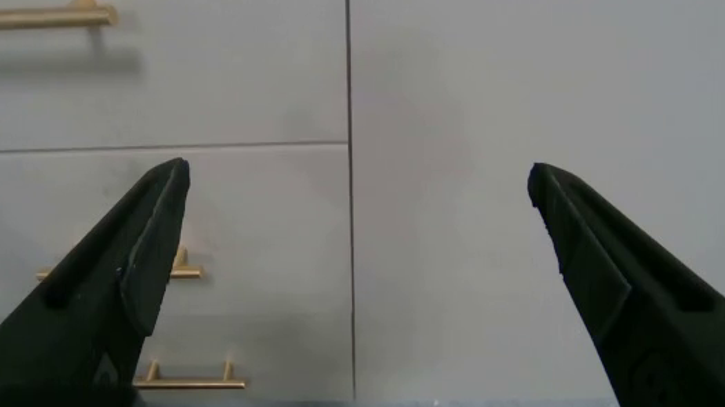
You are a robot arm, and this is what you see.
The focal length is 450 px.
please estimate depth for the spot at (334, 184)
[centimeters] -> Somewhere near 37.3 cm.
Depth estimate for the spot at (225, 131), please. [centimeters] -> Its depth is about 32.8 cm.
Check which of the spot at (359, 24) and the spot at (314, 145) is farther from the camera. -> I'd go with the spot at (314, 145).
